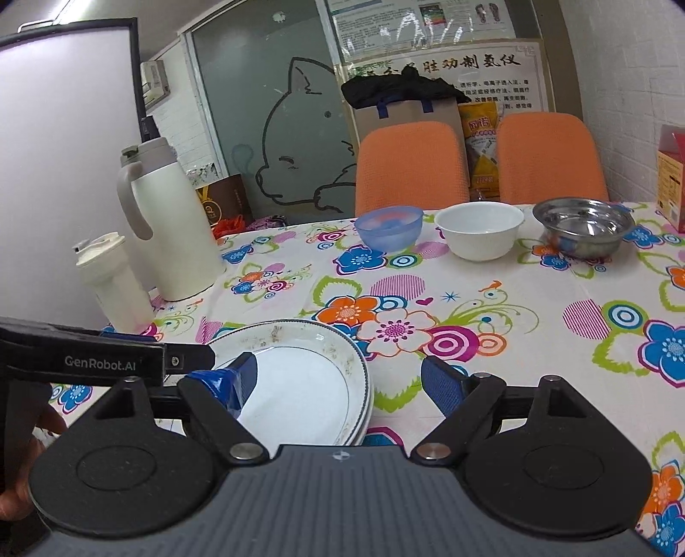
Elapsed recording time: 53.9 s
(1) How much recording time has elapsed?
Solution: The elapsed recording time is 53.9 seconds.
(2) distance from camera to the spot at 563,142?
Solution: 71.9 cm
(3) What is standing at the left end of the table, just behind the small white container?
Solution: A tall white jug
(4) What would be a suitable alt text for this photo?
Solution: A gripper reaches over a table with a flowery cloth, set with dishes, in front of two orange chairs.
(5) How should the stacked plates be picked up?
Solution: Grip them by the rim and keep them level so that they don't slide apart.
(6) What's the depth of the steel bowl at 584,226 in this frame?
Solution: 31.7 cm
